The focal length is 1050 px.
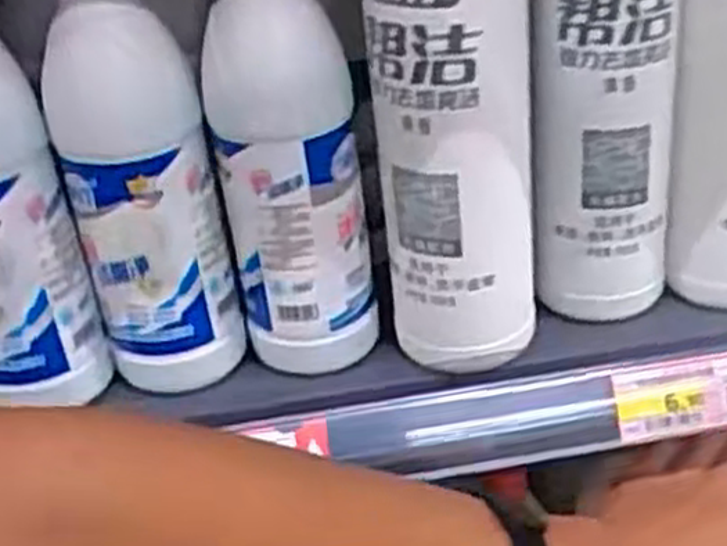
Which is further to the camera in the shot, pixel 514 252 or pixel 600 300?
pixel 600 300

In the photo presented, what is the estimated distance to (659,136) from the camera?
0.497 metres

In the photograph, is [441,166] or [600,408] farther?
[600,408]

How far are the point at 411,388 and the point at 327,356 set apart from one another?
1.80 inches

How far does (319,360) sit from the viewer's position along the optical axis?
533 millimetres

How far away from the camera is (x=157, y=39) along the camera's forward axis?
475 millimetres

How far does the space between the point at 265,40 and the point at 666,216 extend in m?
0.217

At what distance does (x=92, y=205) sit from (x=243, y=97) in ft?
0.283

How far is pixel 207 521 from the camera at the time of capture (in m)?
0.380

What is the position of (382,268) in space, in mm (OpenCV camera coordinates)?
(12, -3, 627)

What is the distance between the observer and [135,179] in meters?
0.474

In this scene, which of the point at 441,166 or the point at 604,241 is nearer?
the point at 441,166

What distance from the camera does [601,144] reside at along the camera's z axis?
49.4cm

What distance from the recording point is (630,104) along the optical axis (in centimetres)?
48.4

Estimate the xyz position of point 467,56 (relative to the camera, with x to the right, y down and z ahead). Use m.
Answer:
(0.044, -0.090, 0.439)

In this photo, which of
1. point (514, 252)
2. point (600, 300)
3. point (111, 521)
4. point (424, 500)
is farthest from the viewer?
point (600, 300)

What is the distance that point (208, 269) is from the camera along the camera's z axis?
1.693 feet

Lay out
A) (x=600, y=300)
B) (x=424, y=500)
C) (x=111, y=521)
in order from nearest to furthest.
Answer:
(x=111, y=521)
(x=424, y=500)
(x=600, y=300)

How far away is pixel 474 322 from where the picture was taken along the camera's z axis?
51.0 centimetres

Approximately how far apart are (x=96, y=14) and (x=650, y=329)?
309 millimetres

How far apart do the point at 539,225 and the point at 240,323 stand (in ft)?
0.527

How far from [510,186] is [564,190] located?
0.052 m

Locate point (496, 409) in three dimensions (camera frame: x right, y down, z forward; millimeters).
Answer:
(69, 70, 535)
